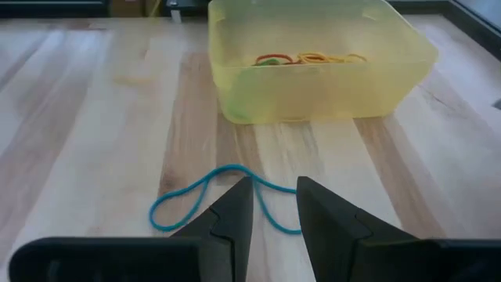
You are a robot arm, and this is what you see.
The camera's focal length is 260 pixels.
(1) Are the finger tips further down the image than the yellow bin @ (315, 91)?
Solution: Yes.
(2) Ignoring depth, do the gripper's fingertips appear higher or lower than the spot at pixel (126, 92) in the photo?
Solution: Lower.
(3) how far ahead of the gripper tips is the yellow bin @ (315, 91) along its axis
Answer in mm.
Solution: 115 millimetres.
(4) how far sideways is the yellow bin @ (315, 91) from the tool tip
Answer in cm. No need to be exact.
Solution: 4 centimetres right.
